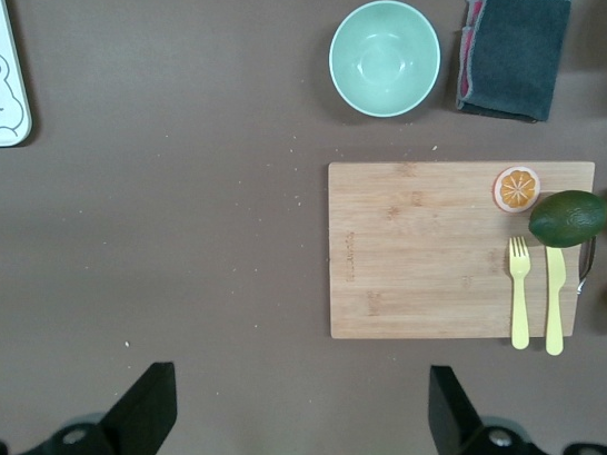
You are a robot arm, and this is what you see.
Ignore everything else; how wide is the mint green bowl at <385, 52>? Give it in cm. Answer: 12.0
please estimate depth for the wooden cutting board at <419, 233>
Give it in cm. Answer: 55.0
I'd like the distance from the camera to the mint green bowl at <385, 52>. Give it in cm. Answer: 50.0
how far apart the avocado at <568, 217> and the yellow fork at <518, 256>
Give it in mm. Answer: 84
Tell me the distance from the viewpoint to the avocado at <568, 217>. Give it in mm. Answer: 483
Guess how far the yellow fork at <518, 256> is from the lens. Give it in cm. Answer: 54.3
